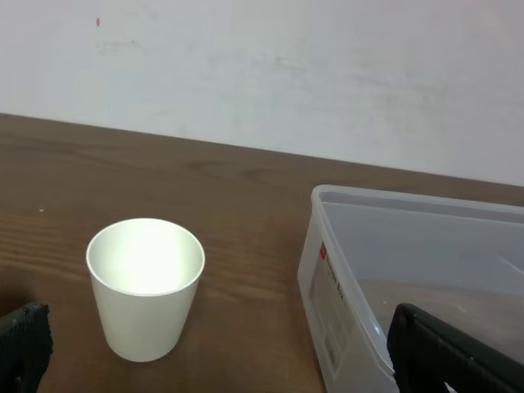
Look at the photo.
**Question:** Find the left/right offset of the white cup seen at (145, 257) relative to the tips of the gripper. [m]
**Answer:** 0.053 left

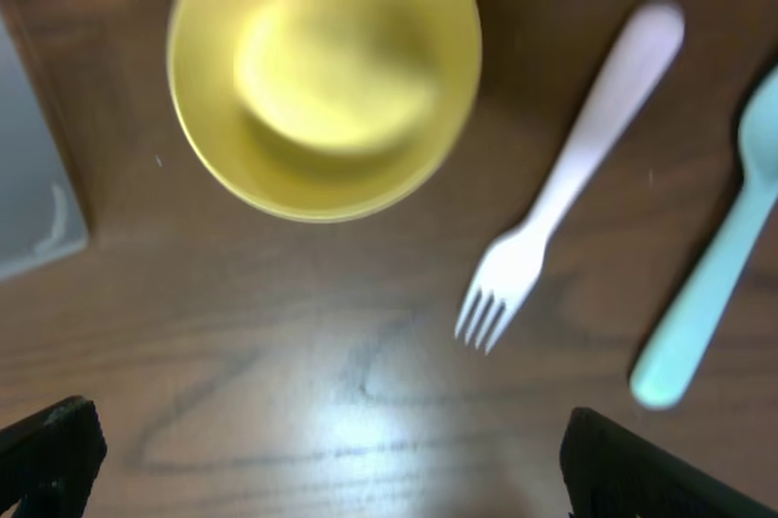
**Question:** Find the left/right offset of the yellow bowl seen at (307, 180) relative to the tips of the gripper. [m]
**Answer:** 0.009 left

